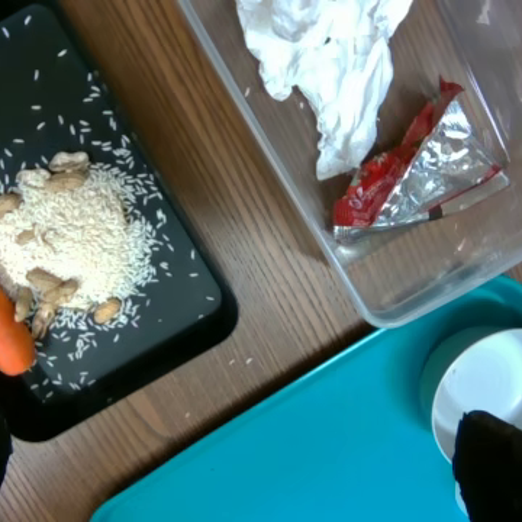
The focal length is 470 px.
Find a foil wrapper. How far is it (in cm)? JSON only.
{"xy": [427, 180], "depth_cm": 31.3}
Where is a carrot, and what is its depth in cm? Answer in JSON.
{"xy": [5, 335], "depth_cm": 32.4}
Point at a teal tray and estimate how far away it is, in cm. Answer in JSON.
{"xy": [326, 456], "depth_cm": 39.0}
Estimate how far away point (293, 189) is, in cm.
26.4
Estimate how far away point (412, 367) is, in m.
0.380
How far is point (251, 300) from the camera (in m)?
0.363
